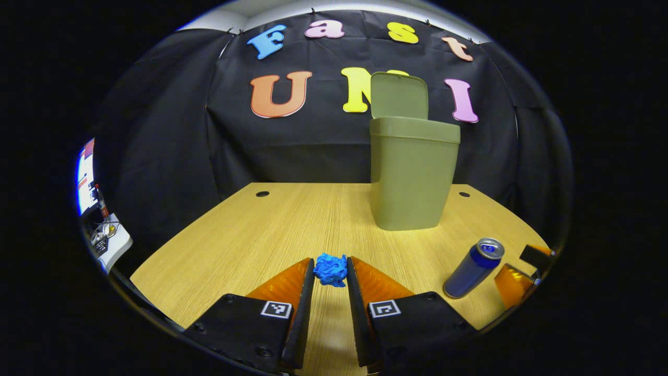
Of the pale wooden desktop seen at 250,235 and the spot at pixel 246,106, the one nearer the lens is the pale wooden desktop seen at 250,235.
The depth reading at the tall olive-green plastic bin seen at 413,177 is 325 mm.
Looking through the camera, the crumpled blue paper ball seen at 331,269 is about 119 mm away.
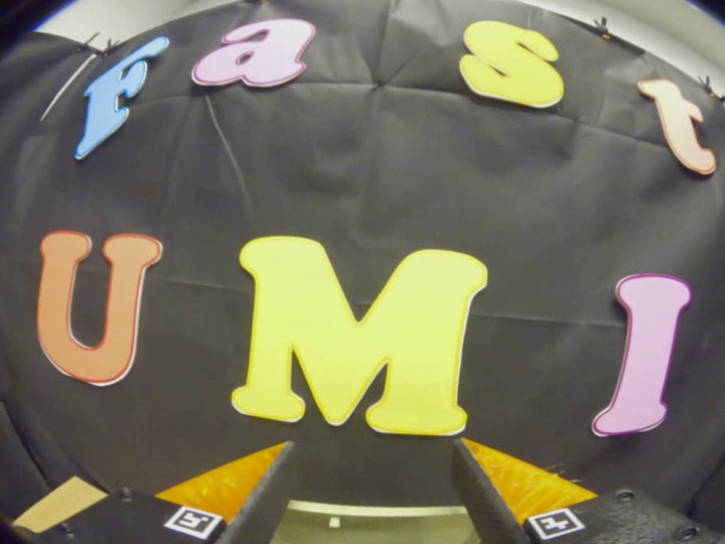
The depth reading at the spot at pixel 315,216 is 450 mm.
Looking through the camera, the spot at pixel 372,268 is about 436 mm away.
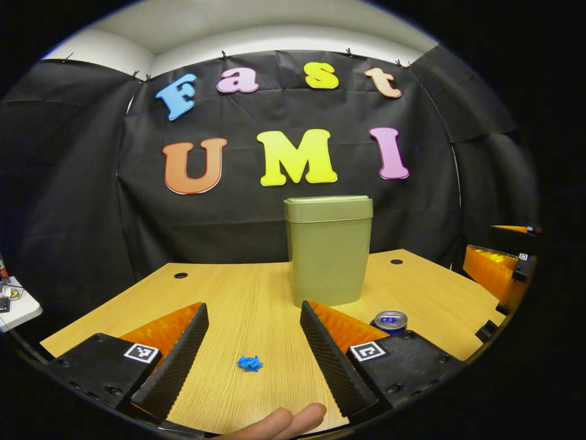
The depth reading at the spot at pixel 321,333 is 98 mm.
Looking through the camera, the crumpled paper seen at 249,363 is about 227 mm away.
